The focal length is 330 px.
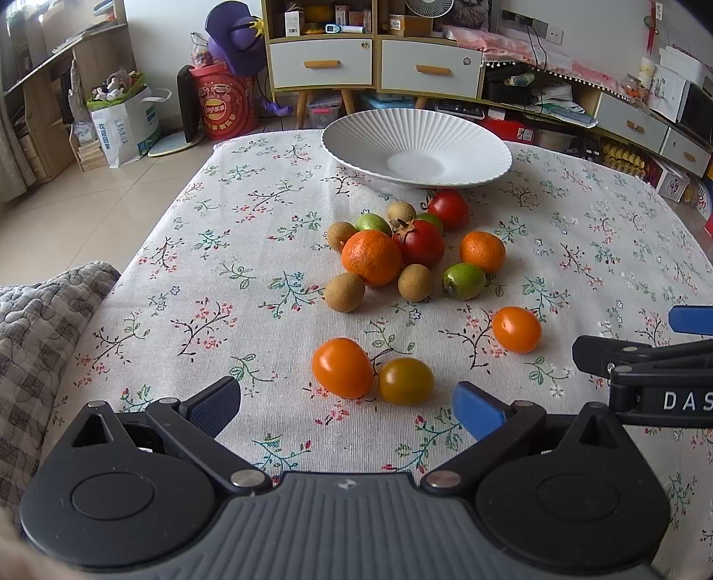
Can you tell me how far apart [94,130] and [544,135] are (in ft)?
6.407

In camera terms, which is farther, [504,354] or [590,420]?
[504,354]

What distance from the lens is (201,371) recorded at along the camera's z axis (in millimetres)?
200

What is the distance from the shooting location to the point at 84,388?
0.610 feet

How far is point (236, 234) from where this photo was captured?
0.285 m

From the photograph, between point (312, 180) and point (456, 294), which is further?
point (312, 180)

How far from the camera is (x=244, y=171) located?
0.361m

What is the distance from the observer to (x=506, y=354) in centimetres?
20.2

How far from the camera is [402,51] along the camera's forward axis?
856 millimetres

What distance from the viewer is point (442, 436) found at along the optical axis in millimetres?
170

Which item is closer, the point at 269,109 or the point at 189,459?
the point at 189,459

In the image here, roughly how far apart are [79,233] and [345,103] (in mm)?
1077

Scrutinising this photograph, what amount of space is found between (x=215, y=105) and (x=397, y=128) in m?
1.056

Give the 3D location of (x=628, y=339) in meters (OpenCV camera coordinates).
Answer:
(0.237, 0.029, 0.202)

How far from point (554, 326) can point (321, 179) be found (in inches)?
10.31

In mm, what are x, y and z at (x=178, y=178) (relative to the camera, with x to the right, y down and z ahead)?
(-595, -449, 1011)

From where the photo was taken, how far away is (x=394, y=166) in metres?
0.339

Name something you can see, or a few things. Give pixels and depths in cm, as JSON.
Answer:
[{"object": "orange cherry tomato", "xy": [341, 367], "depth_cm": 17.5}, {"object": "white ribbed plate", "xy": [357, 138], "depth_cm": 34.8}]
